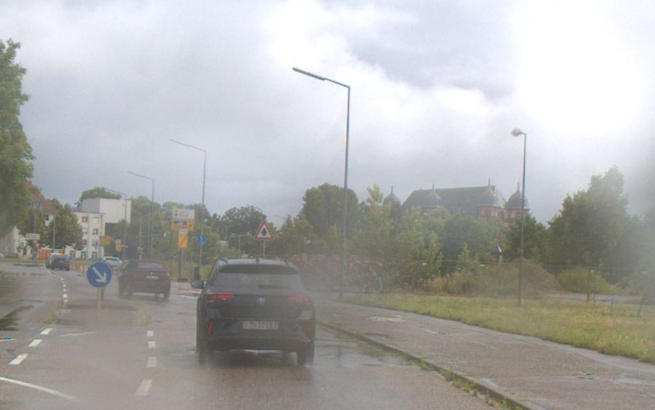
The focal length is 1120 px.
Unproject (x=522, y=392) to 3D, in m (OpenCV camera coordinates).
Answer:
(2.39, 2.19, 13.68)

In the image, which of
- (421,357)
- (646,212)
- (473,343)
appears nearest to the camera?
(646,212)

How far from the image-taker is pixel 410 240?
68970 millimetres

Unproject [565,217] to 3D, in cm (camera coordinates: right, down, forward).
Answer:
(1155, 56, 5449)

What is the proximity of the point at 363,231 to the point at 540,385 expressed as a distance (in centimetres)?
5460

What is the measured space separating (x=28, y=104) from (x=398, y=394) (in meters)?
49.6

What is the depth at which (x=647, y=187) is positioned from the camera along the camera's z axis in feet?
49.1

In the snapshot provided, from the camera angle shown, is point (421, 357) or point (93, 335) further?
point (93, 335)

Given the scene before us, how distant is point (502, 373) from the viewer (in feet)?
53.3

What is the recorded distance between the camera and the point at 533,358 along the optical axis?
19018mm

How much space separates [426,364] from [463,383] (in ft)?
9.10

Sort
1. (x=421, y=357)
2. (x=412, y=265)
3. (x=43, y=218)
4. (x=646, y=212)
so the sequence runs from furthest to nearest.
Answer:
(x=412, y=265) > (x=43, y=218) > (x=421, y=357) > (x=646, y=212)

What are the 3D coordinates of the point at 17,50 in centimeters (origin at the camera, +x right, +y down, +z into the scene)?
(-1625, -769, 5895)

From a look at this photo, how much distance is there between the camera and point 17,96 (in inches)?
2335

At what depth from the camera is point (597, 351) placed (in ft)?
67.3

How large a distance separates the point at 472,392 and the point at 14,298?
46.9 ft

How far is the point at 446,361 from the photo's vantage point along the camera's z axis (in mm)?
17627

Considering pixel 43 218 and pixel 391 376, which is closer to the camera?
pixel 391 376

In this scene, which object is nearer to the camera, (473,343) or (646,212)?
(646,212)

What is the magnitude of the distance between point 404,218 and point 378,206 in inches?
69.1

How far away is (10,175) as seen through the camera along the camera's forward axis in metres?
54.3

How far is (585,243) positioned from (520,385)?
4119 centimetres

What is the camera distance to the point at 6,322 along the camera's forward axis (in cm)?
2516
